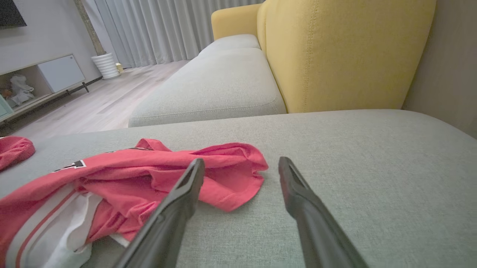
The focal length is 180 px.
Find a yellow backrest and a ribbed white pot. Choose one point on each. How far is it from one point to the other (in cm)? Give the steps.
Yellow backrest: pixel (346, 52), depth ≈ 42.8 cm
Ribbed white pot: pixel (106, 64), depth ≈ 289.3 cm
Offset across the image ≈ 264.8 cm
Depth offset = 289.3 - 42.8 = 246.5 cm
Total distance = √(offset across the image² + depth offset²) = √(264.8² + 246.5²) = 361.8 cm
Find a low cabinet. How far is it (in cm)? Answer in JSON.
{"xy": [45, 82], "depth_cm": 191.2}
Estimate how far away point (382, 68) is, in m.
0.442
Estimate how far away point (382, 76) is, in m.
0.453
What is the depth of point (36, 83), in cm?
192.1
